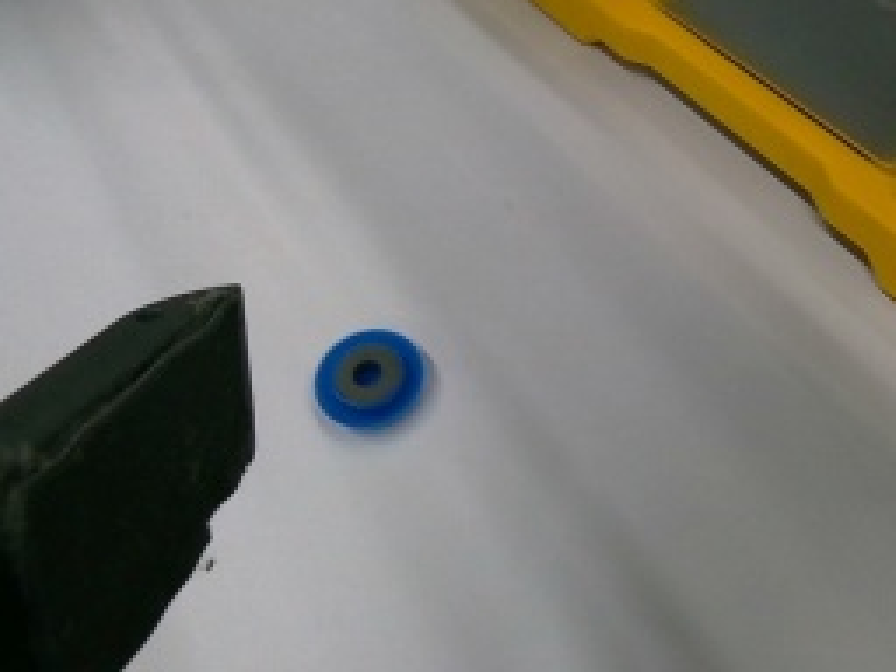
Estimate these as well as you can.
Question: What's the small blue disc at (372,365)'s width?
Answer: 2.9 centimeters

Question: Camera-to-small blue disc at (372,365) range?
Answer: 21.0 centimeters

